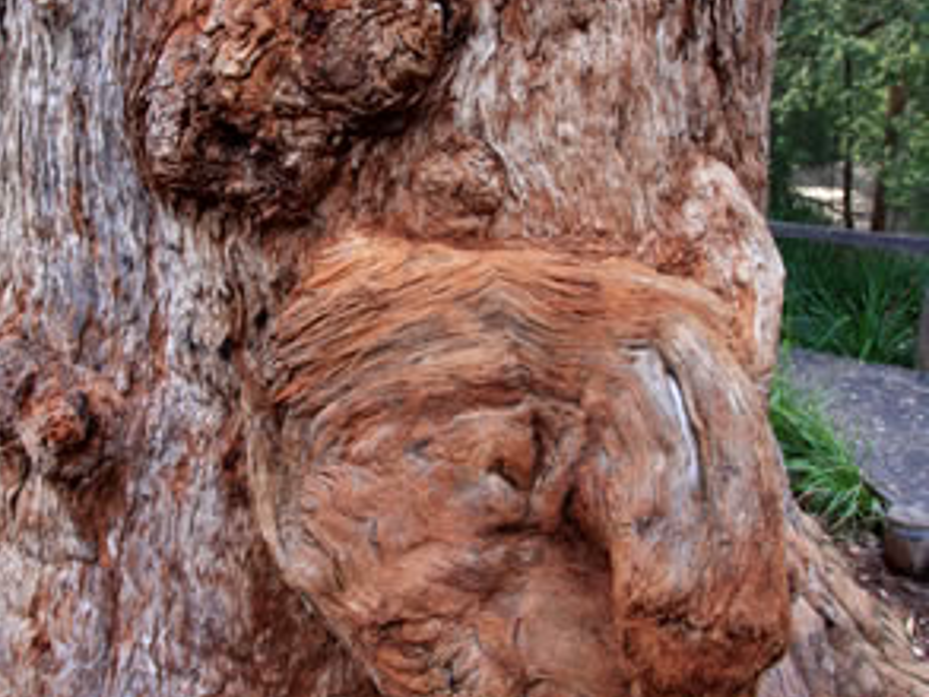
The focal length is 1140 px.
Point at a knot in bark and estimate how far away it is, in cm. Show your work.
Location: (531, 492)
Opposite edges: (296, 296), (753, 682)
Size in the image = sqrt((753 - 296)^2 + (682 - 296)^2) = 598 px
True size ≈ 100.2 cm
Depth = focal length * true size / size in the image = 1140 * 100.2 / 598 = 191.0 cm
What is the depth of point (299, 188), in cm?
206.0
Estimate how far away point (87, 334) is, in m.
2.218
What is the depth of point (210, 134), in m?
2.037
